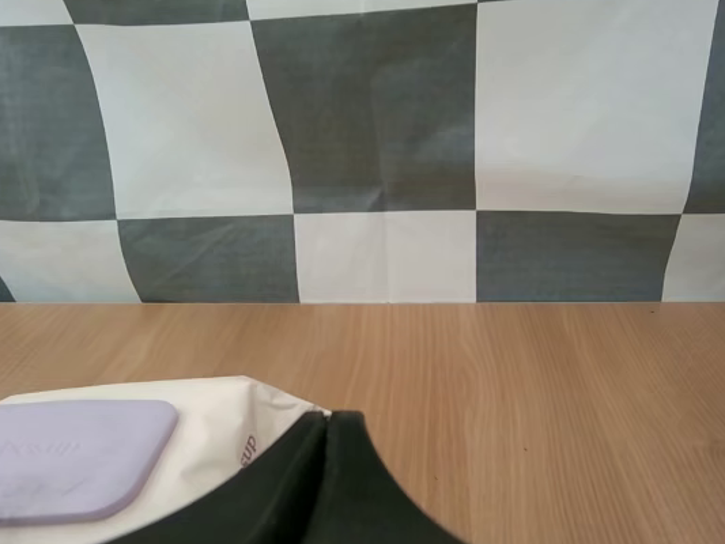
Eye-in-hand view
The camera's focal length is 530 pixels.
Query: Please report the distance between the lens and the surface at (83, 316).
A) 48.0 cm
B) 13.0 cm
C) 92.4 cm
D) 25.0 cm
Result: A
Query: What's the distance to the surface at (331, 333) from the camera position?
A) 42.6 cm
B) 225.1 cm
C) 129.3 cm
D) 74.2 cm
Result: A
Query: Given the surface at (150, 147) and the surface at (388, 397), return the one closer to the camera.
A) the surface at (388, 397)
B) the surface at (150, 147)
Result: A
